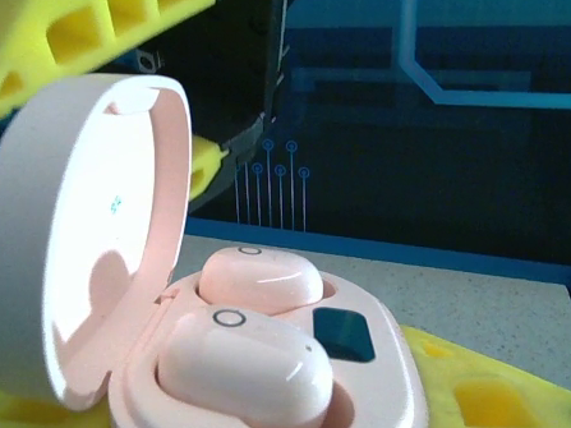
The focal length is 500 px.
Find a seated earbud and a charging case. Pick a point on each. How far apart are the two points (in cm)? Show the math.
Seated earbud: at (240, 363), depth ≈ 5.5 cm
Charging case: at (73, 303), depth ≈ 6.3 cm
Gap across the image ≈ 2.2 cm
Depth gap = 6.3 − 5.5 = 0.8 cm
Straight-line distance = √(gap across the image² + depth gap²) = √(2.2² + 0.8²) = 2.3 cm
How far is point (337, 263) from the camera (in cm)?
65.8
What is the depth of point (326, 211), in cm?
74.1
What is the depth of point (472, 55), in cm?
59.9
